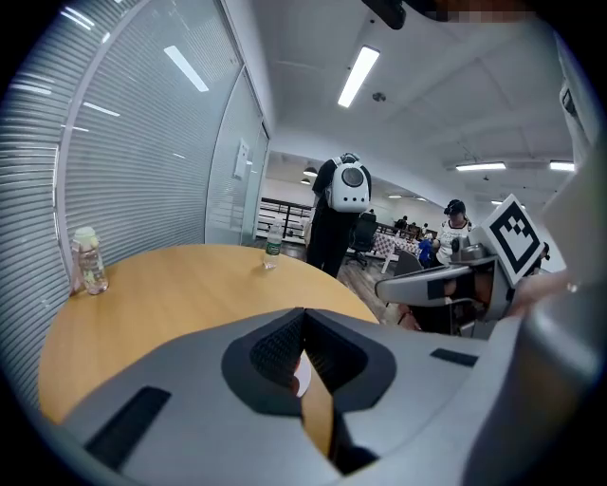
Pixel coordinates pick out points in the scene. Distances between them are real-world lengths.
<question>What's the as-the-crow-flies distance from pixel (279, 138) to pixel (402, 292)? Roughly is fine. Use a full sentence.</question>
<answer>The segment joining pixel (279, 138) and pixel (402, 292) has a length of 3615 millimetres.</answer>
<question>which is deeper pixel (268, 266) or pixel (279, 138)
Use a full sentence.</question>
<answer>Of pixel (268, 266) and pixel (279, 138), the more remote from the camera is pixel (279, 138).</answer>
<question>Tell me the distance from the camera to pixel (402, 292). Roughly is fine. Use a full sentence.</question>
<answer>The estimated depth of pixel (402, 292) from the camera is 130 millimetres.</answer>
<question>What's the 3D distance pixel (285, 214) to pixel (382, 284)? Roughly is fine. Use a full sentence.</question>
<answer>Measured in 3D, the distance from pixel (285, 214) to pixel (382, 284) is 3709 millimetres.</answer>
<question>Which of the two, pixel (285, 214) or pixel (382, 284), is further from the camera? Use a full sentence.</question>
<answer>Of pixel (285, 214) and pixel (382, 284), the one farther from the camera is pixel (285, 214).</answer>
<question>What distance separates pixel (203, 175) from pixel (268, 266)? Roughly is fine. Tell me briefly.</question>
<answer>The estimated distance from pixel (268, 266) to pixel (203, 175) is 981 millimetres.</answer>
